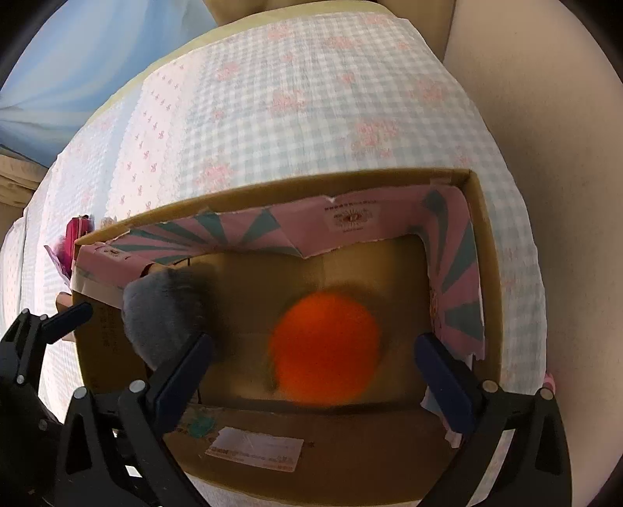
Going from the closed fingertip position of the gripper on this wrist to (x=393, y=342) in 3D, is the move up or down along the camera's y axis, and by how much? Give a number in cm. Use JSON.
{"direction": "down", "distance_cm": 2.1}

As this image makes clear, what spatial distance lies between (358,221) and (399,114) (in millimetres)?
155

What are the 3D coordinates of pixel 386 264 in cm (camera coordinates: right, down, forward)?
(5.8, -0.2, 17.5)

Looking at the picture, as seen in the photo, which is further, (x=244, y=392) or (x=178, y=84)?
(x=178, y=84)

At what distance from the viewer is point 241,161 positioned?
0.224 meters

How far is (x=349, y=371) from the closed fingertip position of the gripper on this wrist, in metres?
0.034

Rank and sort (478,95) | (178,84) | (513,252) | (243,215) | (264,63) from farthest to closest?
1. (178,84)
2. (264,63)
3. (478,95)
4. (513,252)
5. (243,215)

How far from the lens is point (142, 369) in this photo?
0.661ft

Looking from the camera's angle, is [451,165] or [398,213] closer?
[398,213]

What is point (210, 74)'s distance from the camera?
26.2 centimetres

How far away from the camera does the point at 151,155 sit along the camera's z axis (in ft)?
0.861

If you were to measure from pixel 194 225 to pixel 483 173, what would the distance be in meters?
0.244

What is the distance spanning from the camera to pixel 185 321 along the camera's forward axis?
160mm

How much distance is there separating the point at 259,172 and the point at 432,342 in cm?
20.5

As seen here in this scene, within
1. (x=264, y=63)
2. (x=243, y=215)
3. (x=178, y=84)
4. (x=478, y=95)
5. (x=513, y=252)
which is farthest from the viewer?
(x=178, y=84)

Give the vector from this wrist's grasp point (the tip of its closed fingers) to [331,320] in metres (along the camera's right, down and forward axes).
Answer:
(0.011, -0.004, 0.013)

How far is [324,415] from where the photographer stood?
0.543 ft

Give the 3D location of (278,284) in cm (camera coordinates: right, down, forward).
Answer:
(-2.6, 1.5, 19.4)

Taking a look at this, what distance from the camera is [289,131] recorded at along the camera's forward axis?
0.216 metres

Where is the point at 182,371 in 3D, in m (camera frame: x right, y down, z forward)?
(-0.050, 0.040, 0.076)

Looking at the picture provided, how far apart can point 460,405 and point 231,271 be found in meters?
0.193

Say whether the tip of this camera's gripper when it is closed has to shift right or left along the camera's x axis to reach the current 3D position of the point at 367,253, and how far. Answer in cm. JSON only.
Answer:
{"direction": "right", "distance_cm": 4.2}

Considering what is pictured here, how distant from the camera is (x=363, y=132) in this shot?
0.200 m

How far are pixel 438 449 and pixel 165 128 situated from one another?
0.466 m

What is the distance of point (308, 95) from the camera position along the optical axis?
219 mm
